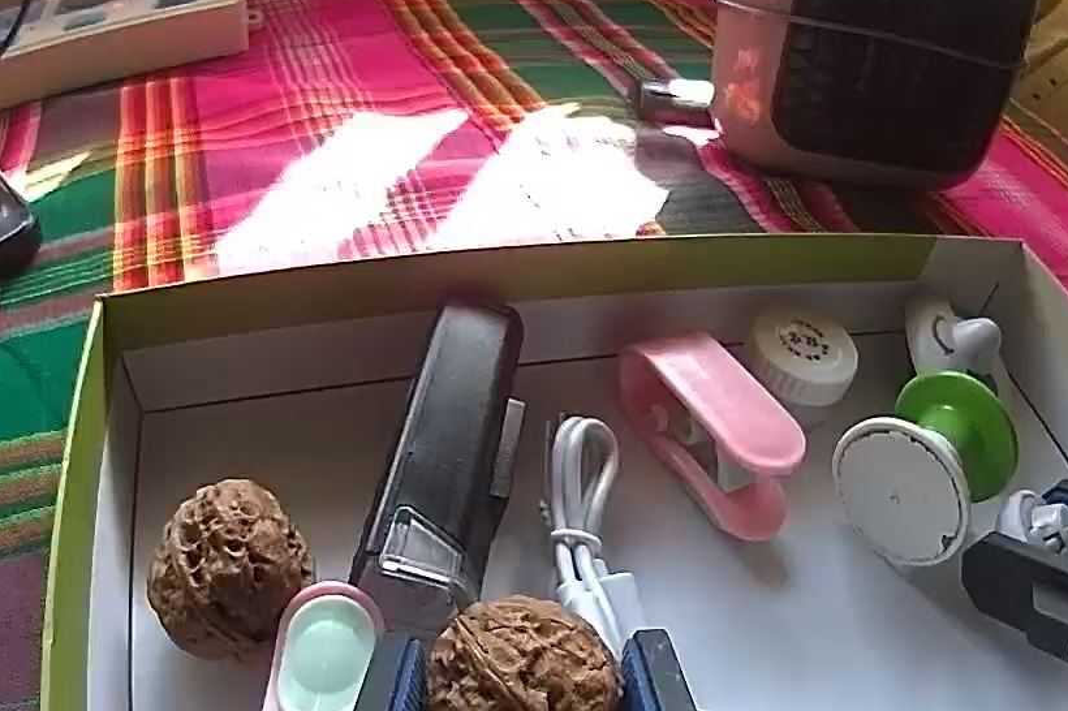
1. First claim: the walnut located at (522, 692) is not nearer the camera than the pink clip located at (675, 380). Second claim: the pink clip is not nearer the camera than the walnut. Which is accurate, the second claim or the first claim?
the second claim
2. Adding atmospheric haze in post, where far objects fade toward gray, which of the walnut or the pink clip would fade more toward gray?
the pink clip
